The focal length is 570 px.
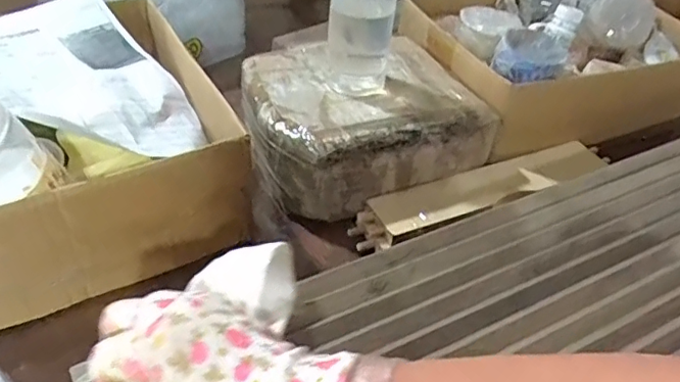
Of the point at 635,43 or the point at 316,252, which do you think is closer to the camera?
the point at 316,252

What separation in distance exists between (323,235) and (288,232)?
0.037 m

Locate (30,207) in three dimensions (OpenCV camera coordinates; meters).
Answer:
(-0.220, 0.012, 0.409)

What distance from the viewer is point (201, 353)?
278 millimetres

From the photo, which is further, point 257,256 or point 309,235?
point 309,235

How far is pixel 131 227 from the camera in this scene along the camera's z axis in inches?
18.48

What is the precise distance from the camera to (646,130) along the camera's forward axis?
27.95 inches

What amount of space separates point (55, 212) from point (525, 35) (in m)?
0.488

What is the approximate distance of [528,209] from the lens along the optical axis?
18.97 inches

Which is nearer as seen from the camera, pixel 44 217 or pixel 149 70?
pixel 44 217

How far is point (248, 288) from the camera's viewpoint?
35.5 cm

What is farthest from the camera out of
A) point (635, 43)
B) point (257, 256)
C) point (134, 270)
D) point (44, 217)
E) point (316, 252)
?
point (635, 43)

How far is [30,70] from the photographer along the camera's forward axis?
0.548 metres

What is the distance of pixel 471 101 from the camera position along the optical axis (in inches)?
23.24

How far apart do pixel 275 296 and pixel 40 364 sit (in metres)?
0.217

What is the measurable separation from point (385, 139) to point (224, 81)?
0.361 m

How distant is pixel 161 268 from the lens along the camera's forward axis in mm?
510

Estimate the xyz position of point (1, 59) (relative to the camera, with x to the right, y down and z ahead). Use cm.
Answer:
(-32.0, -12.4, 54.3)

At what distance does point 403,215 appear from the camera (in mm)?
720

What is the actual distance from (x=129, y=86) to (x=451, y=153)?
1.085ft

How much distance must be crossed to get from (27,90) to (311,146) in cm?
25.7

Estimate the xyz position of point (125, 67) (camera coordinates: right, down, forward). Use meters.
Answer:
(-0.223, -0.127, 0.595)

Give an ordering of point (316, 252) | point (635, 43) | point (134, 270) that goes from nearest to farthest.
point (134, 270), point (316, 252), point (635, 43)
